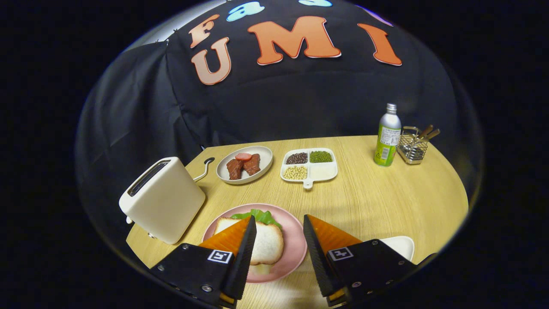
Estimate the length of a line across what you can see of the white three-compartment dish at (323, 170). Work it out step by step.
Actual size ≈ 15.9 cm
Opposite edges: (280, 170), (337, 166)
Size in pixels = √((337 − 280)² + (170 − 166)²) = 57 px
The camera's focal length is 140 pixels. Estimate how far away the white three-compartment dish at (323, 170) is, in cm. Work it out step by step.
Depth = focal length × actual size / size in pixels = 140 × 15.9 / 57 = 39.1 cm
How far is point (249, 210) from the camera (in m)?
0.280
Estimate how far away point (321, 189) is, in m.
0.318
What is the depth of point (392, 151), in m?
0.274
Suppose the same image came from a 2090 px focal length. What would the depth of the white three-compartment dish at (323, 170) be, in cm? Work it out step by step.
Depth = focal length × actual size / size in pixels = 2090 × 15.9 / 57 = 583.0 cm
